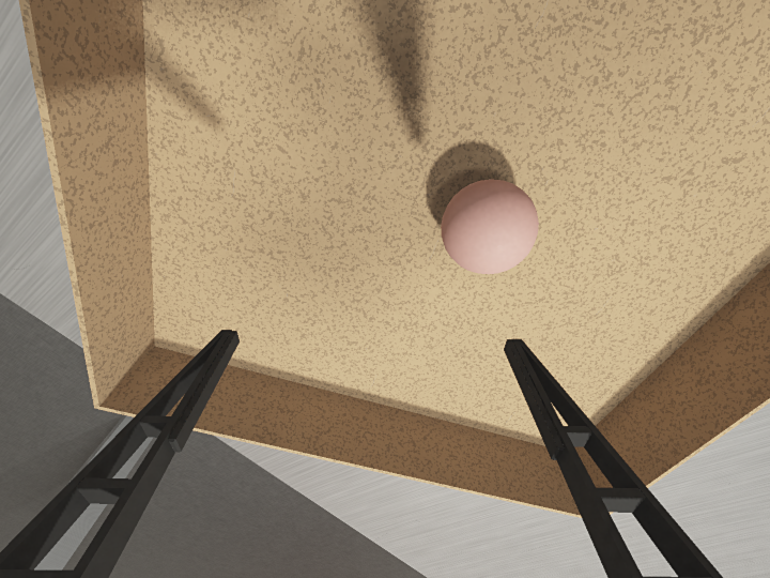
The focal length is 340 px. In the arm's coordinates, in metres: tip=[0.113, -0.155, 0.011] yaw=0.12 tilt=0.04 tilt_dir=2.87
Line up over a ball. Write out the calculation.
Ball: at (490, 226)
Where the gripper would land: (384, 224)
Offset right in the picture ≈ 0.040 m
Offset up in the picture ≈ 0.016 m
Picture right, in the arm's axes = (cos(yaw), sin(yaw)) = (cos(0.12), sin(0.12)) = (0.993, 0.120)
Picture up, in the arm's axes = (-sin(yaw), cos(yaw)) = (-0.120, 0.993)
Move = offset right × picture right + offset up × picture up = 0.040 × (0.993, 0.120) + 0.016 × (-0.120, 0.993) = (0.038, 0.021) m
Target = tip + move = (0.113, -0.155) + (0.038, 0.021) = (0.151, -0.134) m
Distance to move = √(0.038² + 0.021²) = 0.043 m
Lined up before the move (within 0.02 m)? 0.043 ≥ 0.02, so no
